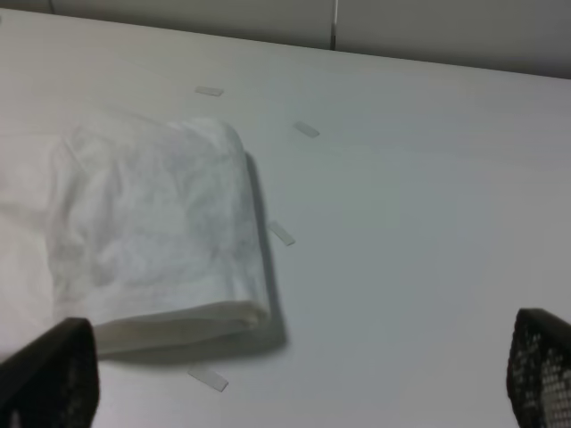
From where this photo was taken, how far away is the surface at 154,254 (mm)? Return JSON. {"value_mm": 402}
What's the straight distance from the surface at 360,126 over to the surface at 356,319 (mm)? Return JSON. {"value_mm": 246}
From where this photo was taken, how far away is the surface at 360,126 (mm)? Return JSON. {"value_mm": 597}
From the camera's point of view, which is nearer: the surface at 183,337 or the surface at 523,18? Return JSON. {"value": "surface at 183,337"}
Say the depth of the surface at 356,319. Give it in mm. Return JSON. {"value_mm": 433}
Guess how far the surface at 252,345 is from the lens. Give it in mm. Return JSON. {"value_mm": 417}
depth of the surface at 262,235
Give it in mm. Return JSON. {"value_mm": 490}
